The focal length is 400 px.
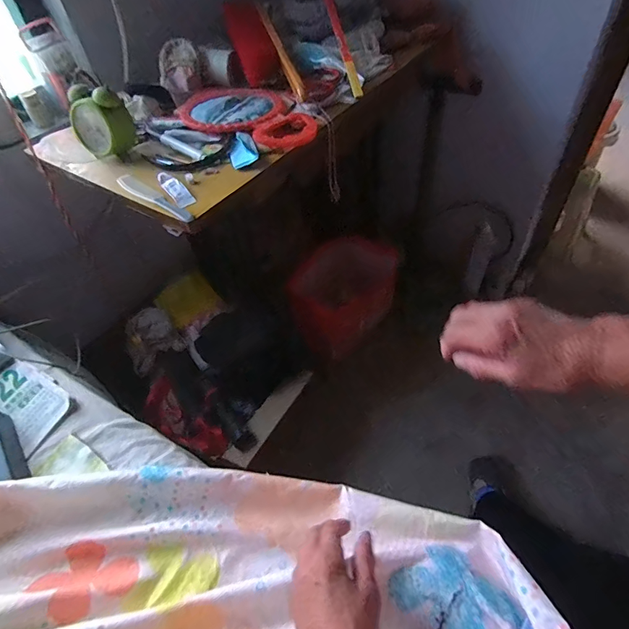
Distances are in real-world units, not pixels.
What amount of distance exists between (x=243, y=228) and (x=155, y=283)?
26.0 cm

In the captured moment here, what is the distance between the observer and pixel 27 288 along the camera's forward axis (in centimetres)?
83.2

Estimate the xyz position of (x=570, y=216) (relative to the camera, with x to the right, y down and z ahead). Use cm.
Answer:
(90.2, -34.5, 141.9)

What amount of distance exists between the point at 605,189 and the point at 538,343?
173.3 centimetres

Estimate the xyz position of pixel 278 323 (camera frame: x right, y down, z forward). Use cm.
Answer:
(-9.5, 2.4, 106.9)

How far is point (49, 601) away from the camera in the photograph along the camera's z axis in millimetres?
432

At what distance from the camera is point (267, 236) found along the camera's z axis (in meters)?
1.077

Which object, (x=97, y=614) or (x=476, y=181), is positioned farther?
(x=476, y=181)

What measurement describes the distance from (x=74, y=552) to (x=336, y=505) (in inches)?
12.16

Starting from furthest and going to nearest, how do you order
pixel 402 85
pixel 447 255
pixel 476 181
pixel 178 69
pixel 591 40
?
pixel 447 255
pixel 476 181
pixel 402 85
pixel 591 40
pixel 178 69

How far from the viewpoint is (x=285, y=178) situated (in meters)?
1.086

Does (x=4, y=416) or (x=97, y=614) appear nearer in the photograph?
(x=97, y=614)

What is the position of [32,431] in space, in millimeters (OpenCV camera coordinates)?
(-399, 165, 571)

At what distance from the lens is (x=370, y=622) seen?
0.322 m

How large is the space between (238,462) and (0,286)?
0.588m

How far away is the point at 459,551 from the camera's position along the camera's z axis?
436 mm

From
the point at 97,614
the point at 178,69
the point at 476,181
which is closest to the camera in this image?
the point at 97,614

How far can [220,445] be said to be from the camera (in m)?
0.863

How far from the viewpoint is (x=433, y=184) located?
48.24 inches

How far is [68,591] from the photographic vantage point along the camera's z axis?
444 mm

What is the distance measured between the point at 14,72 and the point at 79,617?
0.866 metres

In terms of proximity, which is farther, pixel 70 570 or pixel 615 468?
pixel 615 468

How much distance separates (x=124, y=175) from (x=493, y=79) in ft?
2.957
